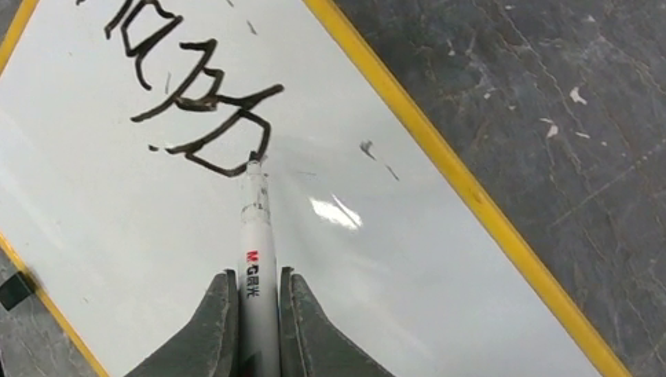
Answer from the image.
Not the pixel distance, the real one: how far is the point at (x=207, y=17) from the point at (x=315, y=213)?
Answer: 7.3 cm
Not the pixel distance, the real one: how far is the point at (x=57, y=154) from the point at (x=452, y=231)?
Answer: 16.8 cm
Not the pixel distance, the real one: how far is the point at (x=380, y=147) from the point at (x=399, y=48)?
Answer: 18.0 cm
How much distance separates the camera from the point at (x=57, y=154)?
Answer: 24.4 cm
nearer the camera? the point at (x=452, y=231) or the point at (x=80, y=190)
Answer: The point at (x=452, y=231)
